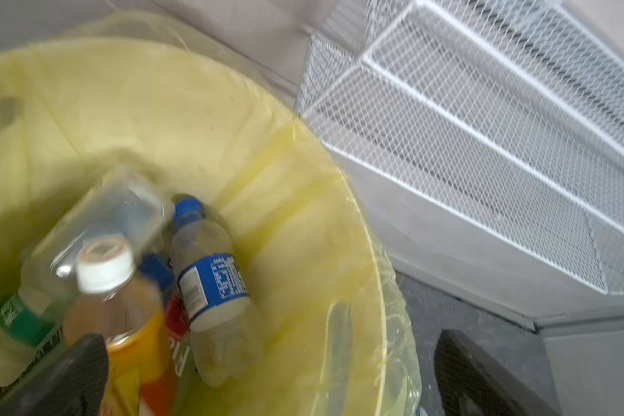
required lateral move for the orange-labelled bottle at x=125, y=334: left
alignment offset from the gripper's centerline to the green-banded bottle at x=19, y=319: left 0.190 m, down 0.128 m
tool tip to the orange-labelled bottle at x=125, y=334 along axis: 0.090 m
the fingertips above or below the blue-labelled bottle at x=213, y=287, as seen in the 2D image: below
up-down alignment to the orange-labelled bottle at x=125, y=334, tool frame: down 0.107 m
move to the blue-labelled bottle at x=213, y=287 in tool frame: left 0.050 m, down 0.139 m, forward 0.158 m
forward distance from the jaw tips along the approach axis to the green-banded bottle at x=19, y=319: 0.120 m
